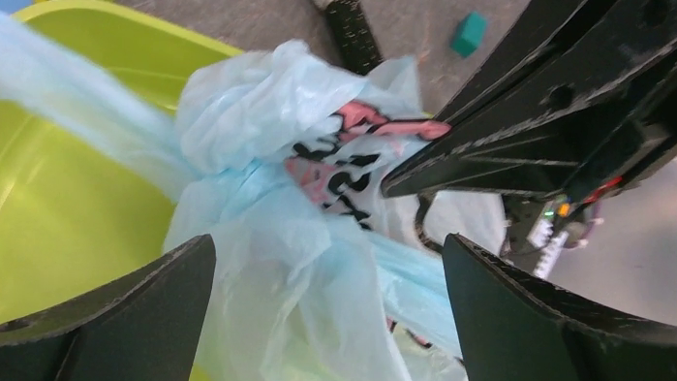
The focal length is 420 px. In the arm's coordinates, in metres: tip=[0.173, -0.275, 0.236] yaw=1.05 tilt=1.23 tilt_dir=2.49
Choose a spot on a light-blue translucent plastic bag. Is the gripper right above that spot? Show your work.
Light-blue translucent plastic bag: pixel (285, 279)
Going straight down, the gripper lands at: (307, 258)
Error right in the picture ≈ -0.007 m
Error up in the picture ≈ -0.008 m
Picture right, in the arm's axes = (cos(yaw), sin(yaw)) = (cos(1.05), sin(1.05)) = (0.498, 0.867)
Picture up, in the arm's axes = (-sin(yaw), cos(yaw)) = (-0.867, 0.498)
Move = error right * picture right + error up * picture up = -0.007 * (0.498, 0.867) + (-0.008) * (-0.867, 0.498) = (0.003, -0.010) m
Goal = tip + move = (0.173, -0.275) + (0.003, -0.010) = (0.176, -0.285) m
Distance to move = sqrt(0.003^2 + (-0.010)^2) = 0.010 m
Lined up (within 0.02 m)? 0.010 < 0.02, so yes
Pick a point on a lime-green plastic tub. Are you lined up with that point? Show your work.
Lime-green plastic tub: pixel (23, 201)
Going straight down, the gripper lands at: (307, 258)
Error right in the picture ≈ -0.167 m
Error up in the picture ≈ 0.066 m
Picture right, in the arm's axes = (cos(yaw), sin(yaw)) = (cos(1.05), sin(1.05)) = (0.498, 0.867)
Picture up, in the arm's axes = (-sin(yaw), cos(yaw)) = (-0.867, 0.498)
Move = error right * picture right + error up * picture up = -0.167 * (0.498, 0.867) + 0.066 * (-0.867, 0.498) = (-0.140, -0.112) m
Goal = tip + move = (0.173, -0.275) + (-0.140, -0.112) = (0.033, -0.387) m
Distance to move = sqrt((-0.140)^2 + (-0.112)^2) = 0.179 m
Lined up (within 0.02 m)? 0.179 >= 0.02, so no
